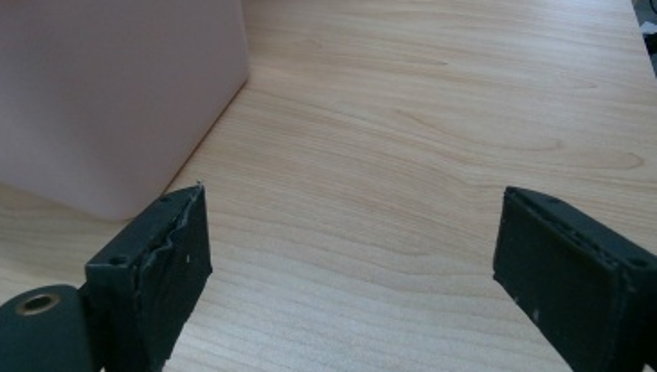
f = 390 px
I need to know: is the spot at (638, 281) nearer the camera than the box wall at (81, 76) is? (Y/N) Y
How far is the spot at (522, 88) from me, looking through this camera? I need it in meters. 0.260 meters
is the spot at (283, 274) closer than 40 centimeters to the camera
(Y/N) Y
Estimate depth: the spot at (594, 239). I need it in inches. 2.8 inches
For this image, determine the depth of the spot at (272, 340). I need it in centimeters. 16.7 centimeters
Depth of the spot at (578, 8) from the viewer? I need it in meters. 0.316 meters
